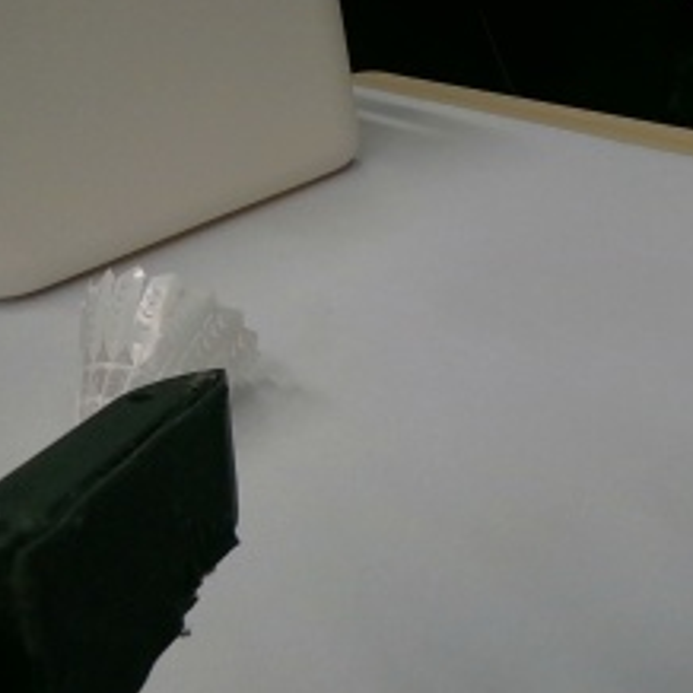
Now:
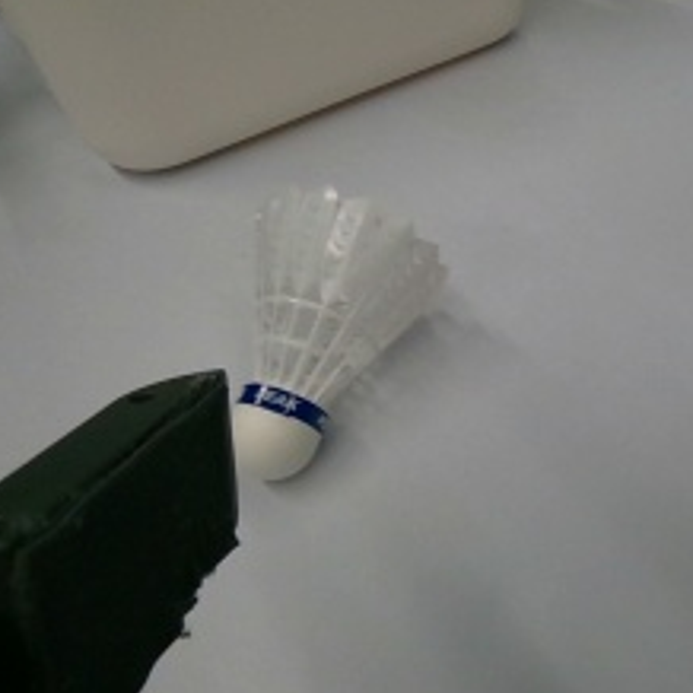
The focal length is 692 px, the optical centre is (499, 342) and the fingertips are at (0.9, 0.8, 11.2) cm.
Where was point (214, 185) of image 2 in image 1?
[67, 305]
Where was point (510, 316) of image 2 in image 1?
[325, 376]
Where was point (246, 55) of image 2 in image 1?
[94, 190]
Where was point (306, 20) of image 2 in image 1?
[151, 158]
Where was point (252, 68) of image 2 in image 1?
[101, 201]
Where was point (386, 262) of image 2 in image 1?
[191, 326]
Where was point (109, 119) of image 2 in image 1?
out of view
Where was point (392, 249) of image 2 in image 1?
[197, 315]
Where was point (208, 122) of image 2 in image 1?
[60, 250]
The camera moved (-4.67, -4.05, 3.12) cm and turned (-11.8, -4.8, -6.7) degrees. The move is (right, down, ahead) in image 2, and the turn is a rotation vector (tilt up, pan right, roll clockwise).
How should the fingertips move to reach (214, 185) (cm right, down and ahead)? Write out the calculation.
Same point in image 1: (67, 305)
Lens distortion: small
Corrected for the turn = (67, 305) rotated by (11.8, 4.8, 6.7) degrees = (144, 117)
Disparity in x = 144 - 214 = -70 px
Pixels from centre = 144 - 499 = -355 px
Depth = (focal length * move right - pixels from centre * move ahead) / disparity = (692 * (-4.67) - (-355) * 3.12) / (-70) = (-3231.64 - (-1107.6)) / (-70) = -2124.04 / (-70) = 30.3 cm
Right of the camera = (x - centre x) * depth / focal length = (214 - 499) * 30.3 / 692 = -12.5 cm
Down from the camera = (y - centre y) * depth / focal length = (185 - 342) * 30.3 / 692 = -6.9 cm
From the fingertips = (right, down, depth) - fingertips = (-12.5, -6.9, 30.3) - (0.9, 0.8, 11.2) = (-13.4, -7.7, 19.1) cm
Is that point where the fingertips would close? no
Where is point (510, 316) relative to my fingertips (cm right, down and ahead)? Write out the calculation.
Same point in image 1: (325, 376)
Lens distortion: small
Corrected for the turn = (325, 376) rotated by (11.8, 4.8, 6.7) degrees = (389, 216)
Disparity in x = 389 - 510 = -121 px
Pixels from centre = 389 - 499 = -110 px
Depth = (focal length * move right - pixels from centre * move ahead) / disparity = (692 * (-4.67) - (-110) * 3.12) / (-121) = (-3231.64 - (-343.2)) / (-121) = -2888.44 / (-121) = 23.9 cm
Right of the camera = (x - centre x) * depth / focal length = (510 - 499) * 23.9 / 692 = 0.4 cm
Down from the camera = (y - centre y) * depth / focal length = (316 - 342) * 23.9 / 692 = -0.9 cm
From the fingertips = (right, down, depth) - fingertips = (0.4, -0.9, 23.9) - (0.9, 0.8, 11.2) = (-0.5, -1.7, 12.7) cm
Is that point where the fingertips would close? no
